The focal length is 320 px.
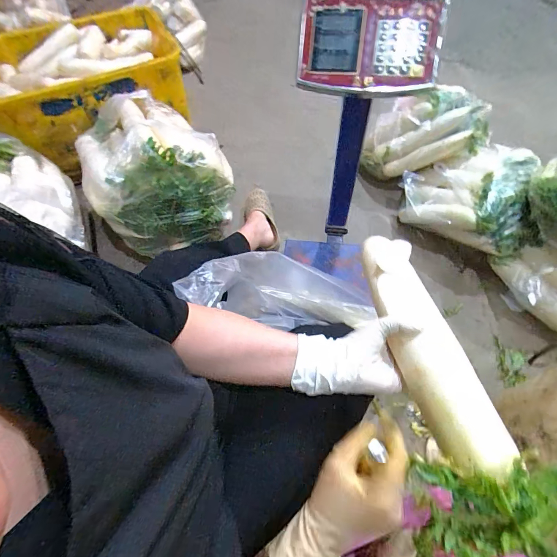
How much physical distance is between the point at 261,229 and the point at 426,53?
59.6cm

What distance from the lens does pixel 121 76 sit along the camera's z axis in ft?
3.26

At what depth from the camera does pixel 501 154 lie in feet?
3.13

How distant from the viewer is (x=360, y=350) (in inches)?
14.95

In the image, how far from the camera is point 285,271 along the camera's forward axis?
683 millimetres

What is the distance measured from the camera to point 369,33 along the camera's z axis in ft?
1.70

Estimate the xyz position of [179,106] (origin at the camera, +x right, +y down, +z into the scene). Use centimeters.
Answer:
(-31.7, -54.9, 101.5)

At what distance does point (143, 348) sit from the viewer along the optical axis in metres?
0.27

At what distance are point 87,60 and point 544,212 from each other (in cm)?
142.4

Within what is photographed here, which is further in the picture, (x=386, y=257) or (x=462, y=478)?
(x=386, y=257)

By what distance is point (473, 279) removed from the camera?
1.01 meters

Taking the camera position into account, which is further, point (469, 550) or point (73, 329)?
point (469, 550)

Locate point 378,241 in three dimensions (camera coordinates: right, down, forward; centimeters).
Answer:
(16.6, -6.2, 53.0)

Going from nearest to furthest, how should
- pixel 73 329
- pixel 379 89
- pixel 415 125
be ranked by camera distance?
pixel 73 329 < pixel 379 89 < pixel 415 125

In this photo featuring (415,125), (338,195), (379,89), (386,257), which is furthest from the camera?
(415,125)

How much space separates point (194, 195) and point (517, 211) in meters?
0.85

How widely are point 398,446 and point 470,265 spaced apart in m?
0.86

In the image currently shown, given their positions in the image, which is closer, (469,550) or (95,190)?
(469,550)

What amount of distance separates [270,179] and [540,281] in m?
0.95

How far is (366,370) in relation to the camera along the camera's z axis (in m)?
0.37

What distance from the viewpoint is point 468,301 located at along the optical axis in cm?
94.6

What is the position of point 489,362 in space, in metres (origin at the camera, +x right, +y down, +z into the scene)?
(0.565, 0.225, 0.852)

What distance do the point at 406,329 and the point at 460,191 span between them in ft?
2.47
